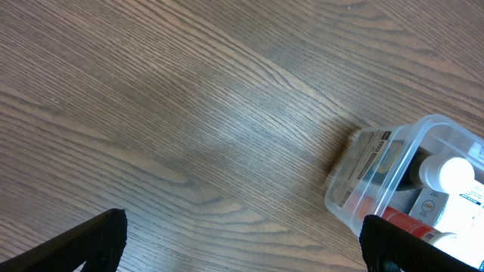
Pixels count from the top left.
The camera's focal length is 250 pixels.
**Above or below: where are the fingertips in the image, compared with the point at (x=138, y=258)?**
In the image, the fingertips are above the point at (x=138, y=258).

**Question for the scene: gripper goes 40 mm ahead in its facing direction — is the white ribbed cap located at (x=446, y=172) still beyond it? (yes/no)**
Yes

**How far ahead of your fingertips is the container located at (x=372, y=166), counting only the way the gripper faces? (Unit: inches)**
4.9 in from the fingertips.

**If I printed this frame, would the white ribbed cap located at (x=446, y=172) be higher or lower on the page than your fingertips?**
In the frame, the white ribbed cap located at (x=446, y=172) appears higher than the fingertips.

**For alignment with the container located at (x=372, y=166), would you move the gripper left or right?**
Looks like right.

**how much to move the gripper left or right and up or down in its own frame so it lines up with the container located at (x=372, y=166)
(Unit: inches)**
The alignment correction needed for the container located at (x=372, y=166) in the tool frame is 4.8 in to the right and 2.1 in down.

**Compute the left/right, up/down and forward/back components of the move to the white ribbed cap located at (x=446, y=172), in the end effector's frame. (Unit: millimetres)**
It's 157 mm to the right, 34 mm down and 85 mm forward in the gripper's frame.

